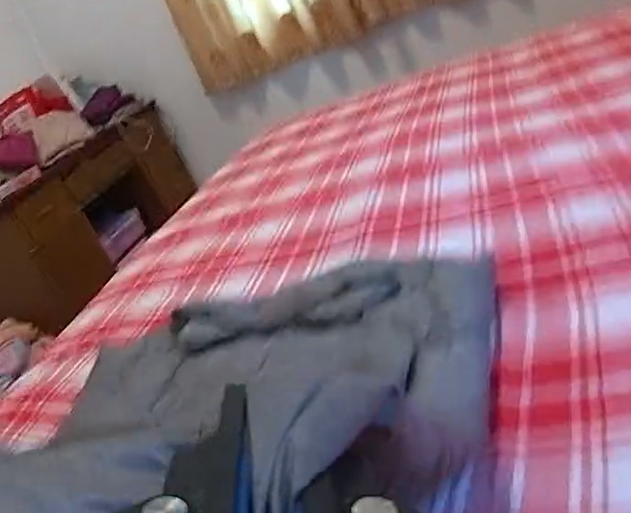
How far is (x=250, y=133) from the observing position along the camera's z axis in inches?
106.59

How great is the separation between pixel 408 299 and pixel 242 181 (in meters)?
0.867

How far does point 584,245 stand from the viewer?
514 millimetres

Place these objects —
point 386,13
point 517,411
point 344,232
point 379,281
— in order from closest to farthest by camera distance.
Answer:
point 517,411
point 379,281
point 344,232
point 386,13

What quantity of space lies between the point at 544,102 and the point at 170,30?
2103 millimetres

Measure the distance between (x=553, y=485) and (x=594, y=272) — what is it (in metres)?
0.230

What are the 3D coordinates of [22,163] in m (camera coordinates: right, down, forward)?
(-1.201, -0.388, 2.071)

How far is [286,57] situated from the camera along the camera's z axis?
7.857 ft

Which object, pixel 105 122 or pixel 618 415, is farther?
pixel 105 122

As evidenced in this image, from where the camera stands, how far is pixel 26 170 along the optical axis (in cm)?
198.1

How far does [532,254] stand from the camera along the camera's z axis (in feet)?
1.795

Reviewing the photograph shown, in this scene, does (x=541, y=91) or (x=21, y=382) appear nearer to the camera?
(x=21, y=382)

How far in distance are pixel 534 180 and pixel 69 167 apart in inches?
77.97

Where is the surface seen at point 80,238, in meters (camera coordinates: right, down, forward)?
(-0.939, -0.073, 2.115)

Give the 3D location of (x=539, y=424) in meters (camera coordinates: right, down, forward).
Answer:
(0.159, 0.116, 0.361)

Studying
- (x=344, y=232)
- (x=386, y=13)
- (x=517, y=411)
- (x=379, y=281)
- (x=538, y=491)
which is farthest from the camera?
(x=386, y=13)

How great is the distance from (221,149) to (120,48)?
75.0 centimetres

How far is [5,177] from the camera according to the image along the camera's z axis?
2.008 m

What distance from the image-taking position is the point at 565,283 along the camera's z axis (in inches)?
18.89

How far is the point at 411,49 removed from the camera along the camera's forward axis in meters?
2.284

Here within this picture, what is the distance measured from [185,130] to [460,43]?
1.430 meters

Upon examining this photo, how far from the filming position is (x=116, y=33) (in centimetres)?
258.1

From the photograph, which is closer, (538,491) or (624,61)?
(538,491)
